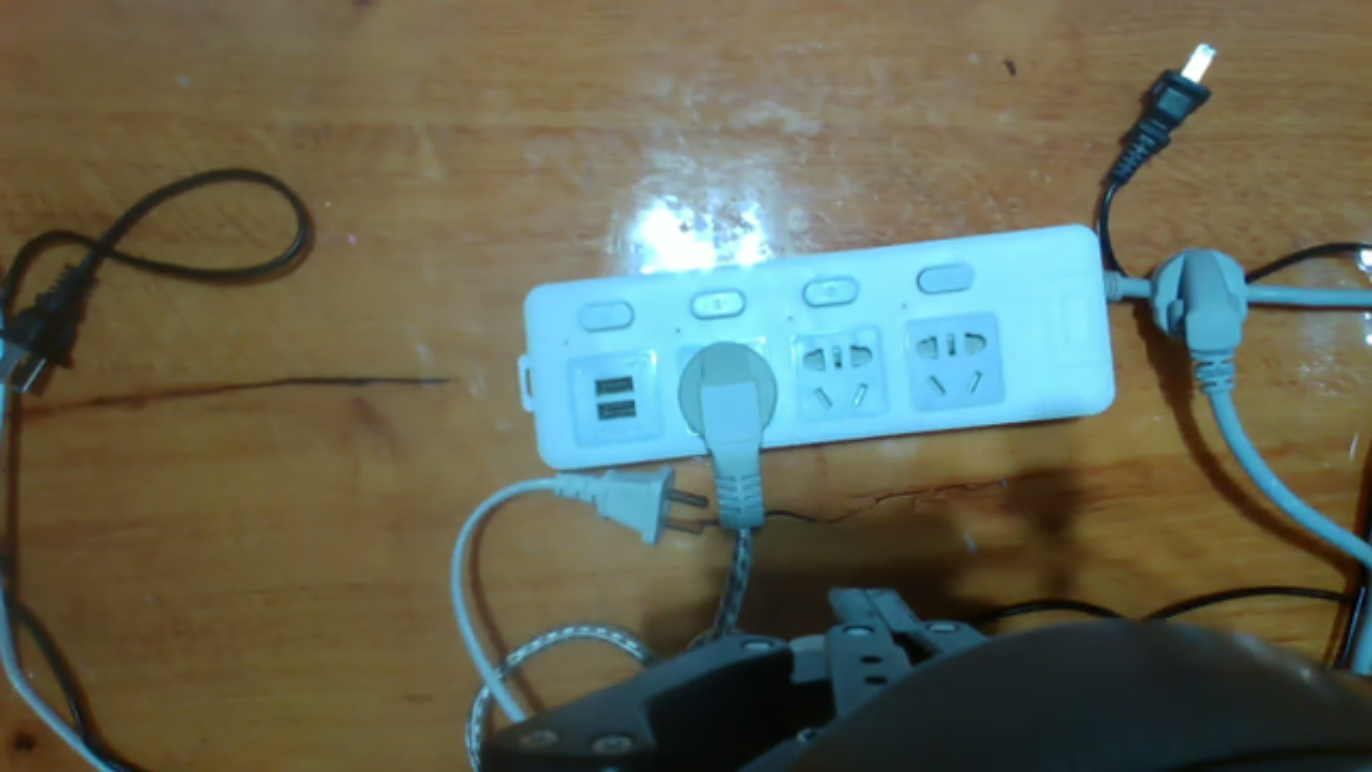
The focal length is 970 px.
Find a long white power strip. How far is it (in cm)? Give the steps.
Position in the image: (935, 335)
Opposite edges: (803, 257), (824, 443)
Size in pixels = sqrt((824 - 803)**2 + (443 - 257)**2) = 187 px
Physical size ~ 6.9 cm
Distance = focal length * physical size / size in pixels = 970 * 6.9 / 187 = 35.8 cm
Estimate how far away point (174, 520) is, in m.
0.397
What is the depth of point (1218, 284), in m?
0.349
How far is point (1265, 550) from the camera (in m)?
0.385
